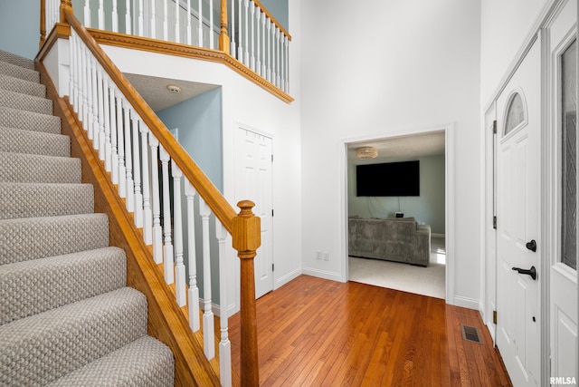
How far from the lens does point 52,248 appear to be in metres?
1.19

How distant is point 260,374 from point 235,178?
1736 millimetres

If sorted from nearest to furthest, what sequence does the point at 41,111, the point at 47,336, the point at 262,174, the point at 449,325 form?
1. the point at 47,336
2. the point at 41,111
3. the point at 449,325
4. the point at 262,174

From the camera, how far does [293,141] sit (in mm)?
3555

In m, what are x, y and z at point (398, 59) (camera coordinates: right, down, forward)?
(1.34, -1.65, 2.99)

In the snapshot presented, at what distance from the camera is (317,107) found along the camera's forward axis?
3.55m

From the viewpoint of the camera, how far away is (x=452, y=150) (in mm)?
2654

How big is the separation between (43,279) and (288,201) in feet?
8.63

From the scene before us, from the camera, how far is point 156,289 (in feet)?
3.84

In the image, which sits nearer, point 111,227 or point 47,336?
point 47,336

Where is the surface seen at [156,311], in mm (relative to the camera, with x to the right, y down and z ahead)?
(-615, 546, 1129)

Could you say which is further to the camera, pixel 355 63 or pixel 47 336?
pixel 355 63

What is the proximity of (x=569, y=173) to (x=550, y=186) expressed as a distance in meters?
0.10

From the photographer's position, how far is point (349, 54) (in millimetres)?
3312

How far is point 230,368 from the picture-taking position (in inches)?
38.8

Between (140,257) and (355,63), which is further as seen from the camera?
(355,63)

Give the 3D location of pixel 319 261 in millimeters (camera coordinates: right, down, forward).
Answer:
(440, 985, 3531)

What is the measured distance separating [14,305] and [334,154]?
3.15 meters

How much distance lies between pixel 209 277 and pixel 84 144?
53.9 inches

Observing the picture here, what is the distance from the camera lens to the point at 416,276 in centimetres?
346

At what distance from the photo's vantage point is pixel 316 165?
11.6ft

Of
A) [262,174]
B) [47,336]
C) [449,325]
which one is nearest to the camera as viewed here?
[47,336]

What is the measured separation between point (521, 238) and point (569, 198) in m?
0.52
